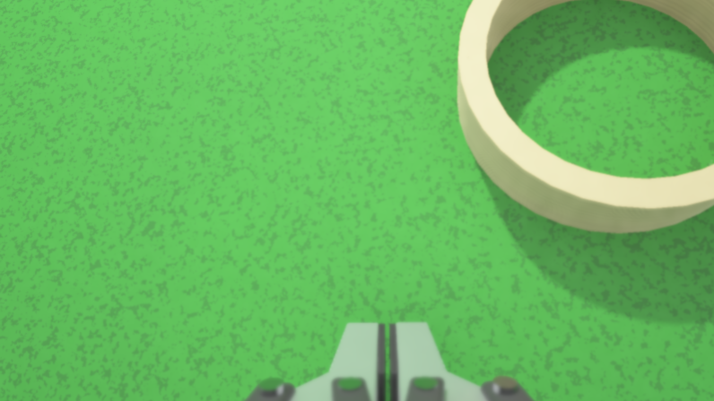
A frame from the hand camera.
the roll of tape at pixel (578,188) observed depth - 122 mm
the spot at (26,4) z-depth - 203 mm
TCP delta to the spot at (545,52) - right 53 mm, then up 83 mm, then forward 46 mm
fingertip move to the spot at (371,115) - left 5 mm, then up 62 mm, then forward 44 mm
fingertip-to-roll of tape at pixel (578,188) lateral offset - right 48 mm
sideways move to the spot at (26,4) - left 151 mm
